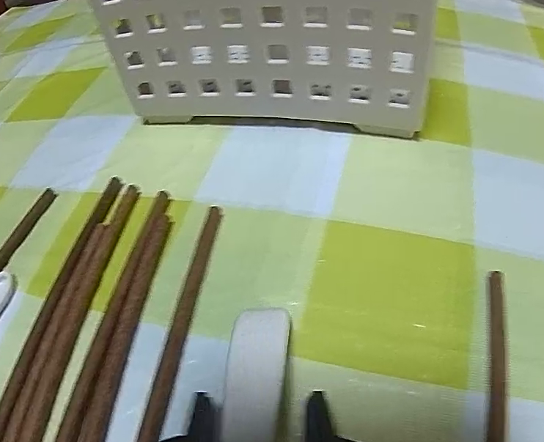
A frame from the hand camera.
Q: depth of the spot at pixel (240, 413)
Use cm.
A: roughly 12.4 cm
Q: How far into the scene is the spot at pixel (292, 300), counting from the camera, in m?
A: roughly 0.152 m
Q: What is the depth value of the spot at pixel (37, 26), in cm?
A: roughly 39.6 cm
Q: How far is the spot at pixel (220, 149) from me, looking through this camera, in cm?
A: roughly 20.9 cm
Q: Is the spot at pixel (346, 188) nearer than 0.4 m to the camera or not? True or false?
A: true
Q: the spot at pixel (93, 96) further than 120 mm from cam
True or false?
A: true
